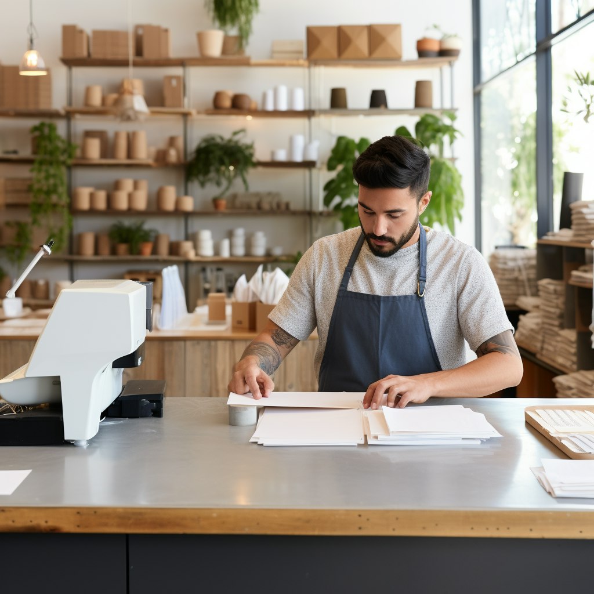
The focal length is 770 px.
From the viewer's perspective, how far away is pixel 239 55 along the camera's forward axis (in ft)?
20.6

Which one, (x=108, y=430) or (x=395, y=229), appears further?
(x=395, y=229)

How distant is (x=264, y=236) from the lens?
21.5 feet

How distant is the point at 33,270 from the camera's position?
655cm

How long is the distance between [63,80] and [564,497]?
612 centimetres

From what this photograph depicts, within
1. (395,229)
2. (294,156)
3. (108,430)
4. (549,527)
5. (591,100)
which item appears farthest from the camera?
(294,156)

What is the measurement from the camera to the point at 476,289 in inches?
88.3

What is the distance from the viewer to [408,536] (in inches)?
52.6

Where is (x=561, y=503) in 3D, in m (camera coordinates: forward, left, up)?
(1.33, -0.46, -0.36)

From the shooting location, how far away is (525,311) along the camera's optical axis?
524 cm

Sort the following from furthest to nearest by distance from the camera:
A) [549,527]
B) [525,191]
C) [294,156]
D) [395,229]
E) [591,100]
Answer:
[294,156]
[525,191]
[591,100]
[395,229]
[549,527]

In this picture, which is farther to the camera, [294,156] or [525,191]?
[294,156]

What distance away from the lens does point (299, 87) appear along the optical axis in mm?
6535

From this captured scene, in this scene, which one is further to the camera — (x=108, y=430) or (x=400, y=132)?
(x=400, y=132)

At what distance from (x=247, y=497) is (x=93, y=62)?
5.69 metres

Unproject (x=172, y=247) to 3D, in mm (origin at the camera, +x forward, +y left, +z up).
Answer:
(6523, 1059, 417)

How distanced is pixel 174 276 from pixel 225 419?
9.05 ft

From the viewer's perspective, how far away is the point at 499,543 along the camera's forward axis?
135cm

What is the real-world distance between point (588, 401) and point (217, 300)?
105 inches

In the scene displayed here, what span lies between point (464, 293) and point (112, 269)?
16.0ft

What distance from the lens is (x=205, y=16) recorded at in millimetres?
6461

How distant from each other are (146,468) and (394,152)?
3.76ft

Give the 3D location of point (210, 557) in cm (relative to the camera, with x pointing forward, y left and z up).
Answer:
(137, 15, -47)
